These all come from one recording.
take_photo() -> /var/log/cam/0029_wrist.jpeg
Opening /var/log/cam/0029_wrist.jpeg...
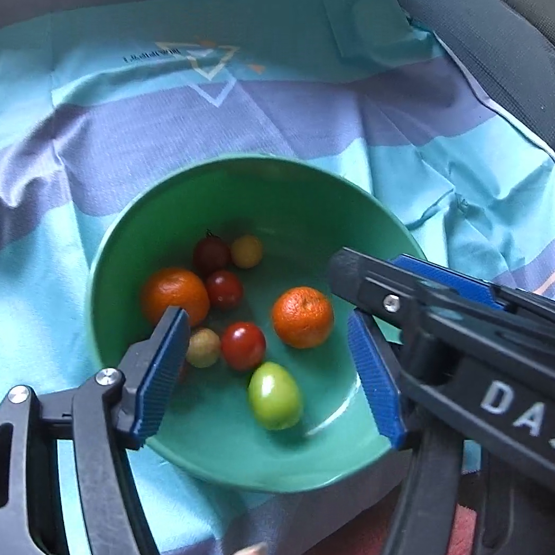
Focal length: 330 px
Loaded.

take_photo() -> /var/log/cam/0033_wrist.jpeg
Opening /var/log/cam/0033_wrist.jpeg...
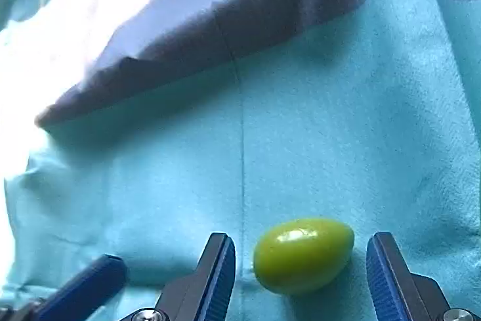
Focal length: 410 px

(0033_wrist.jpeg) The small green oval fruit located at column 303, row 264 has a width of 4.3 cm.
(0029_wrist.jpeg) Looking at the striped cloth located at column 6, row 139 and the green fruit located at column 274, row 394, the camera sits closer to the green fruit.
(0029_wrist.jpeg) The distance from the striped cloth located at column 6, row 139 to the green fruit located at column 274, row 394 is 37.6 cm.
